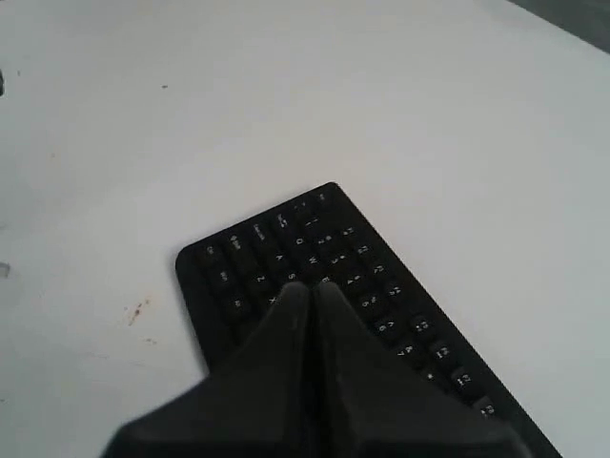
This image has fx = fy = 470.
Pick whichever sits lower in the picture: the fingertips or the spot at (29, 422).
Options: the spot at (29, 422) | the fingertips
the spot at (29, 422)
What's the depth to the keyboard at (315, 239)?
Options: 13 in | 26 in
13 in
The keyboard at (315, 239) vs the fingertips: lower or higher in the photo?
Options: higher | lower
higher
